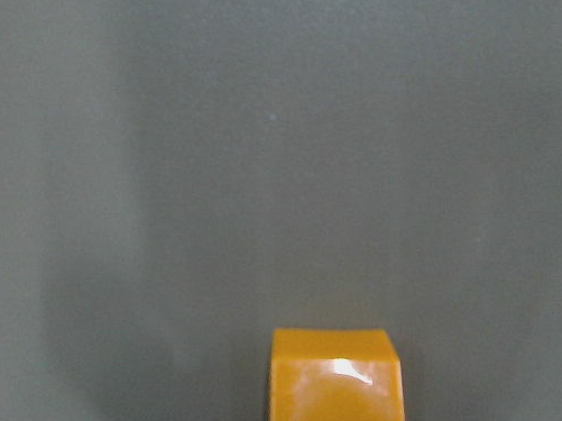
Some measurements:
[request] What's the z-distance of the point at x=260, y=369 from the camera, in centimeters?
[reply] 14.6
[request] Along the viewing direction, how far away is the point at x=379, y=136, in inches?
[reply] 5.4
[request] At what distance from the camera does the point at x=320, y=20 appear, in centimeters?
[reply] 13.2
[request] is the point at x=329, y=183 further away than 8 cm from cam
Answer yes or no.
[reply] yes
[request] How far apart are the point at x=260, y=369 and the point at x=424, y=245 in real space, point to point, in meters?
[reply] 0.057
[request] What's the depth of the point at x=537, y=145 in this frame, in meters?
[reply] 0.137
